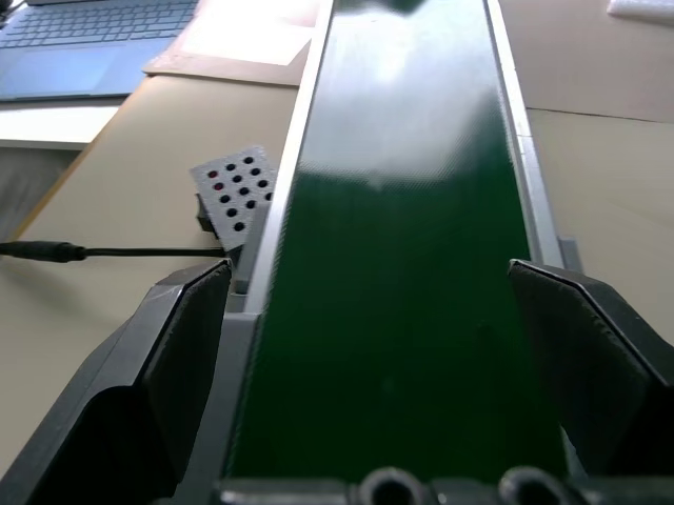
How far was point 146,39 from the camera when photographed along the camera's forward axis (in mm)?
377

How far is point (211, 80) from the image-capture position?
268 mm

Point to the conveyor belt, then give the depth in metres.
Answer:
(400,275), 0.127 metres

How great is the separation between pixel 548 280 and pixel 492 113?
0.104 m

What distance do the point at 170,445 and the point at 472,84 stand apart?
0.173 meters

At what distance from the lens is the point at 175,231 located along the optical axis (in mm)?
191

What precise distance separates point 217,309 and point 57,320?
0.424 ft

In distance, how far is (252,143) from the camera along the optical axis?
21.6 centimetres

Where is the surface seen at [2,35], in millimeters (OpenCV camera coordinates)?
(-334, -224, 408)

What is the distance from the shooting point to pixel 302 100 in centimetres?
18.5

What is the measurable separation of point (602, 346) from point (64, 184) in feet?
0.847

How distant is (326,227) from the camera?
140 mm

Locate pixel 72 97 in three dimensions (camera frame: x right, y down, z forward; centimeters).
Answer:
(-21.7, -13.2, 33.5)

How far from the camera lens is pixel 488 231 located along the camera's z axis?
0.134 meters

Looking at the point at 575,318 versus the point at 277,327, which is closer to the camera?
the point at 575,318

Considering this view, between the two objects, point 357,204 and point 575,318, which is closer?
point 575,318

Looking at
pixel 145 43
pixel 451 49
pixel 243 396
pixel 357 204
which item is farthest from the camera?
pixel 145 43

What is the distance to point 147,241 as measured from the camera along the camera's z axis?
0.192 m
